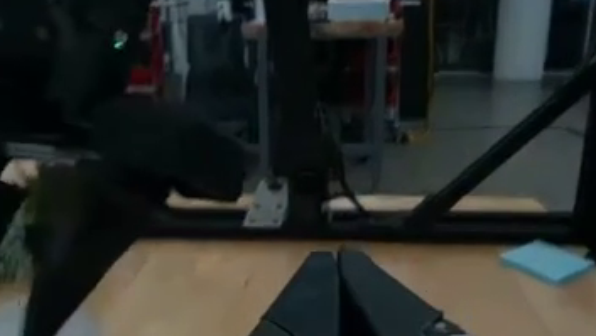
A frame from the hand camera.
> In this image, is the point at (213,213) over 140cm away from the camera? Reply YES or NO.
NO.
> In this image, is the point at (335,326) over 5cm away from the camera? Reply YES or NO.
YES.
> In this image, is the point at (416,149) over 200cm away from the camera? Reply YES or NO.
YES.
